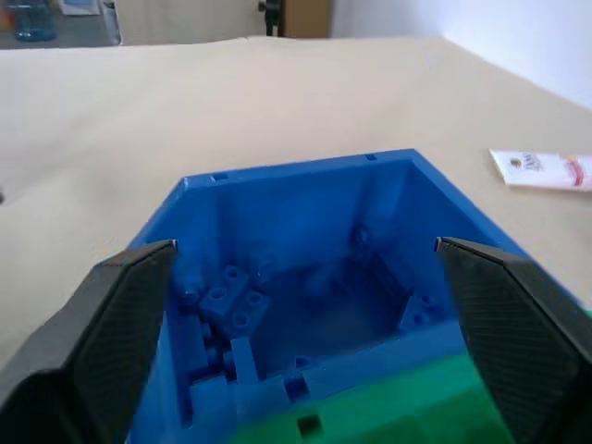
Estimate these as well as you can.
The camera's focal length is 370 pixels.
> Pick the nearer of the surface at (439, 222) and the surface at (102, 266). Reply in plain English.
The surface at (102, 266) is the nearer one.
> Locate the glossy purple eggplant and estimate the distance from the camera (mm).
This image doesn't seem to have a glossy purple eggplant in it.
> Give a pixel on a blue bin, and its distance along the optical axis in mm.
(304, 199), 203 mm
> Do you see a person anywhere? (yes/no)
no
